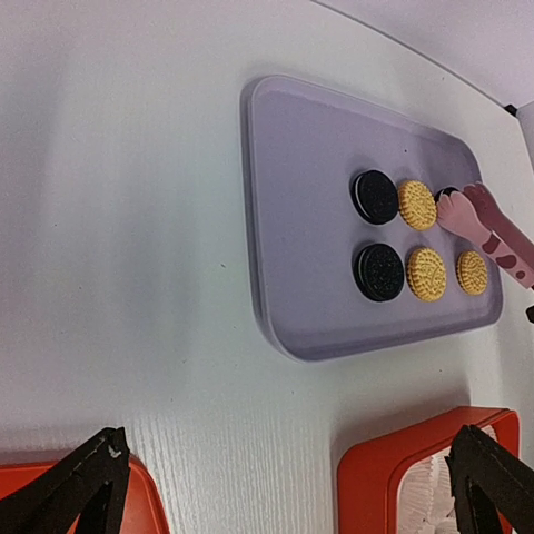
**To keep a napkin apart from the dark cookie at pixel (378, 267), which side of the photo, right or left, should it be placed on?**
left

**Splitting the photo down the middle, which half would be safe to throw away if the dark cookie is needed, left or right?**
left

